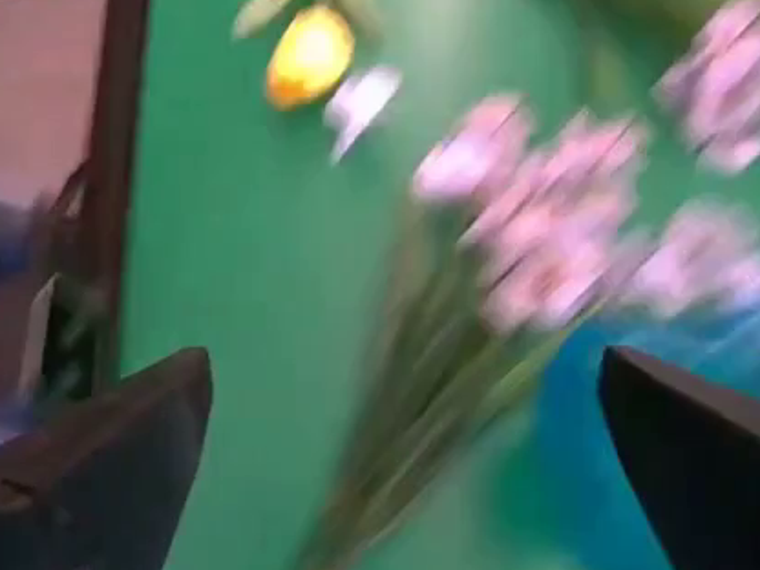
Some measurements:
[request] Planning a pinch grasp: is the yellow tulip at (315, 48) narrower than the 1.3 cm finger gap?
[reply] No
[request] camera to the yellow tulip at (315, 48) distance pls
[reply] About 26.8 cm
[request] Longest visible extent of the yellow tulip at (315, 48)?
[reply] About 5.3 cm
